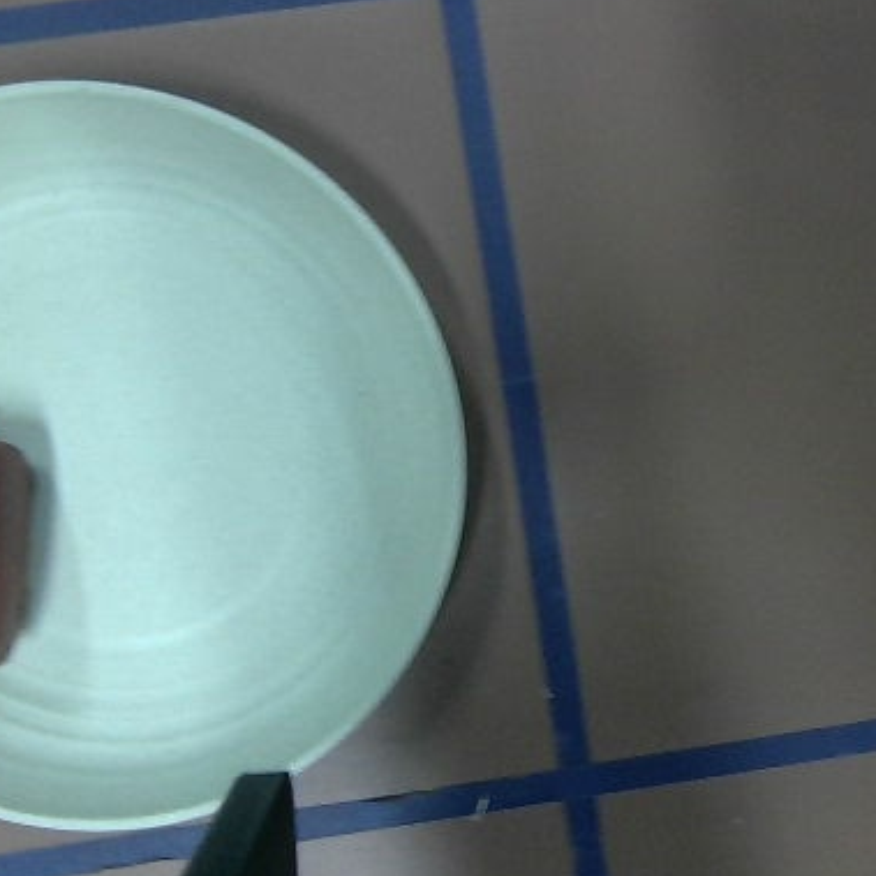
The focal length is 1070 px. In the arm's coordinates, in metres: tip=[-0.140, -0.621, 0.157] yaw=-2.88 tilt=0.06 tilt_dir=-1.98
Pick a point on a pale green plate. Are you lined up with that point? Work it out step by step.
Pale green plate: at (100, 269)
Spot straight below the gripper: (552, 574)
Gap right in the image: about -0.127 m
Gap up in the image: about 0.090 m
Image right, in the arm's axes = (cos(yaw), sin(yaw)) = (cos(-2.88), sin(-2.88)) = (-0.966, -0.259)
Image up, in the arm's axes = (-sin(yaw), cos(yaw)) = (0.259, -0.966)
Move = gap right * image right + gap up * image up = -0.127 * (-0.966, -0.259) + 0.090 * (0.259, -0.966) = (0.146, -0.054) m
New position = tip + move = (-0.140, -0.621) + (0.146, -0.054) = (0.006, -0.675) m
Length of the move = sqrt(0.146^2 + (-0.054)^2) = 0.156 m
Lined up (within 0.02 m)? 0.156 >= 0.02, so no
